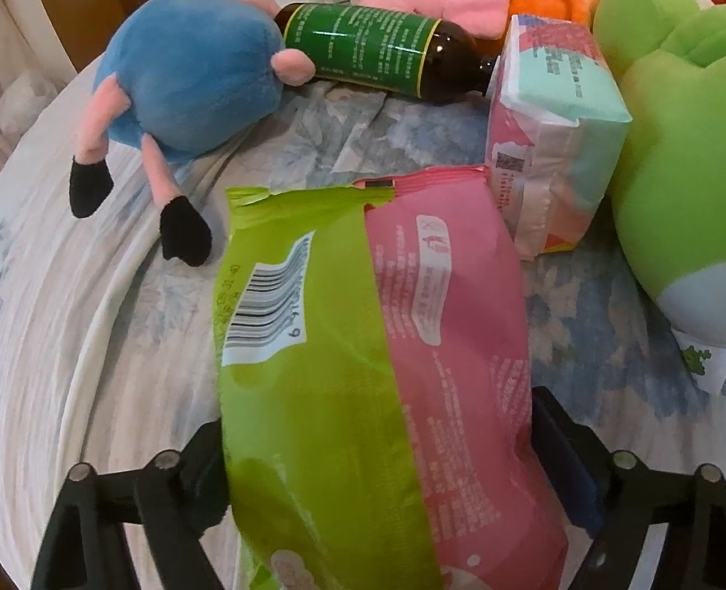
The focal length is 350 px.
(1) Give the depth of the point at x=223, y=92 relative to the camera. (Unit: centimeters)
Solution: Around 14.6 cm.
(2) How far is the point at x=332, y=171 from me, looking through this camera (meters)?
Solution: Around 0.163 m.
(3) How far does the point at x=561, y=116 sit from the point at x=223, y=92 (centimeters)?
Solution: Around 15.5 cm.
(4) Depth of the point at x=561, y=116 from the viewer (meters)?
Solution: Around 0.078 m.
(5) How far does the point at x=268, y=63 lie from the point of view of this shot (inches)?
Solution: Around 5.9 in.
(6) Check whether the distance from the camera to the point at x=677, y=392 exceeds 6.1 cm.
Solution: Yes.
